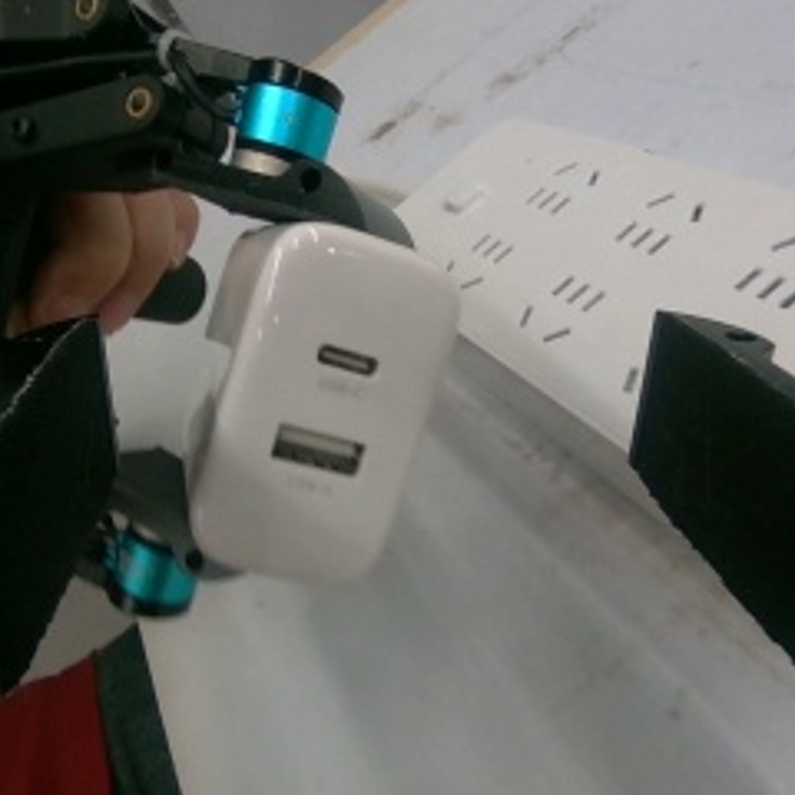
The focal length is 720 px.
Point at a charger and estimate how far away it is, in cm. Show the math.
Pixel: (329, 412)
Opposite edges: (251, 572), (363, 236)
Apparent size = sqrt((363 - 251)^2 + (572 - 236)^2) = 354 px
True size ≈ 6.5 cm
Depth = focal length * true size / apparent size = 720 * 6.5 / 354 = 13.2 cm
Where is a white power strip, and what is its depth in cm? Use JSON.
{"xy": [690, 250], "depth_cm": 19.7}
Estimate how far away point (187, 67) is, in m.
0.137
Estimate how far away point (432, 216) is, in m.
0.273
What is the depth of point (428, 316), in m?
0.129
